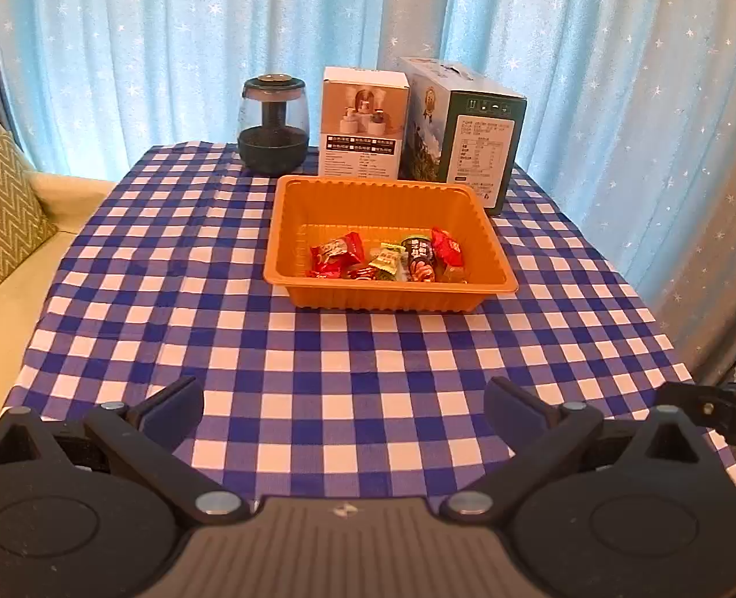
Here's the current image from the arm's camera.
Camera distance of the spot at <169, 364>?

39.8 cm

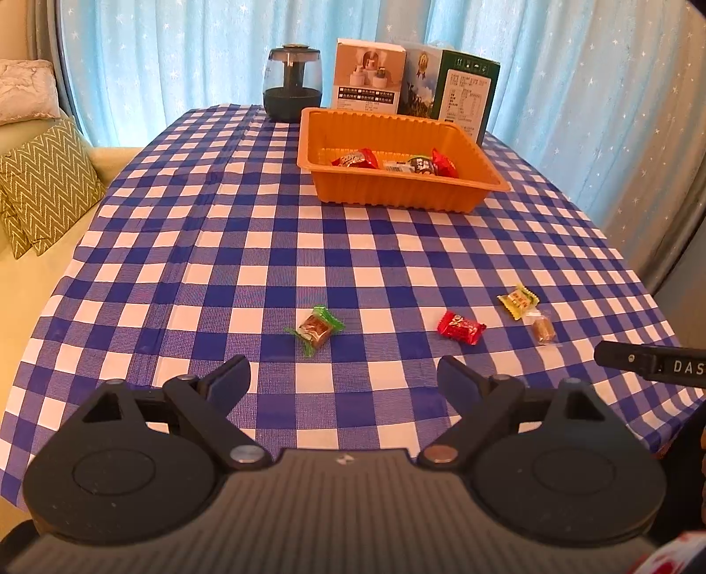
Camera distance of the spot at <435, 313>?

29.8 cm

